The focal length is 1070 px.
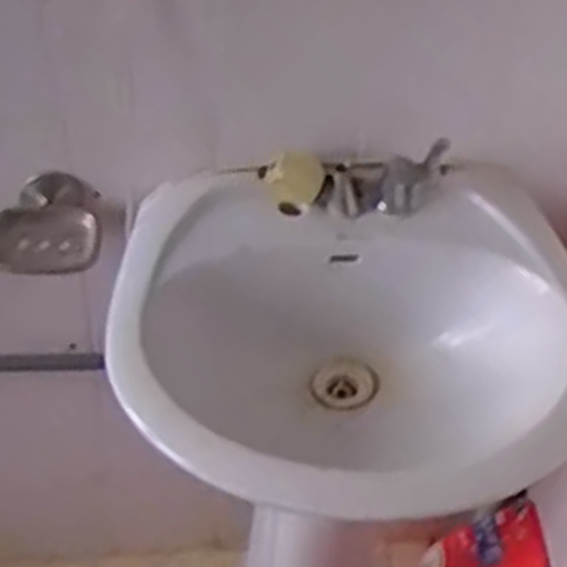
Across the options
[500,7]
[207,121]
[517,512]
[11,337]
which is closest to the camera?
[500,7]

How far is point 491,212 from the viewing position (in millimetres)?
1132

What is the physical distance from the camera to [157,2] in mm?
1050

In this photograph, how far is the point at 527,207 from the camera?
4.080 feet

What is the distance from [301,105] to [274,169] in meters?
0.076

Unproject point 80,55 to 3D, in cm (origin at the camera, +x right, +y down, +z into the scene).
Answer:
(-20.3, -22.9, 110.2)

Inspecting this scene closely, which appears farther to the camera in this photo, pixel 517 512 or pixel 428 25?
pixel 517 512

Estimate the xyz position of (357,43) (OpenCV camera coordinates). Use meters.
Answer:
(0.077, -0.248, 1.110)

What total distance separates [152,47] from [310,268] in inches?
10.85

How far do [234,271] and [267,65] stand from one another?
0.718ft

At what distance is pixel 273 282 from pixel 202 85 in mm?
220

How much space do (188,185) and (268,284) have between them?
13.8 cm

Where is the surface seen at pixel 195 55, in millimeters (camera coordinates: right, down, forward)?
(-90, -232, 1109)

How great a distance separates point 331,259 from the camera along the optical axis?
1.134 m

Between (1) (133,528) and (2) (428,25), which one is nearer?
(2) (428,25)

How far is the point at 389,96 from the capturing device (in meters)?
1.158

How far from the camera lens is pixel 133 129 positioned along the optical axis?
1171 millimetres

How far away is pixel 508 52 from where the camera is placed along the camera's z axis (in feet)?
3.648

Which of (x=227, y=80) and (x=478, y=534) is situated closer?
(x=227, y=80)

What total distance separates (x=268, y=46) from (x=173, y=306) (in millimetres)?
284

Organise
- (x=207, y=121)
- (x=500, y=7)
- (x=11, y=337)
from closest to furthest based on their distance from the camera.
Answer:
(x=500, y=7), (x=207, y=121), (x=11, y=337)

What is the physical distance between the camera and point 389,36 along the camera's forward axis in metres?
1.100

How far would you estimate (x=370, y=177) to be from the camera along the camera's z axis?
1145mm
